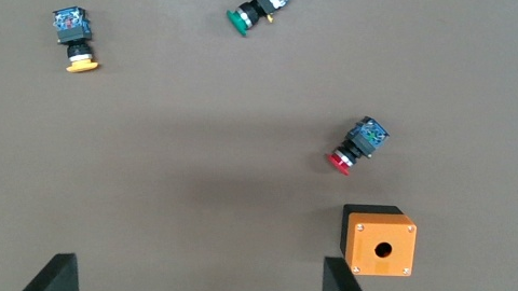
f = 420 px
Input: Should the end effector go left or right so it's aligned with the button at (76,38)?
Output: left
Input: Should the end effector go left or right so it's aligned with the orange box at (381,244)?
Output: right
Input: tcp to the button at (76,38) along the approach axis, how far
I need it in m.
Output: approx. 0.375m
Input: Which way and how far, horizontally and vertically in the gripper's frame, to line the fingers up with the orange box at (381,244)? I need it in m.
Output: right: 0.207m and down: 0.151m
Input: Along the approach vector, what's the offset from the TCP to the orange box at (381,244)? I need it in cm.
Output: approx. 35.5cm
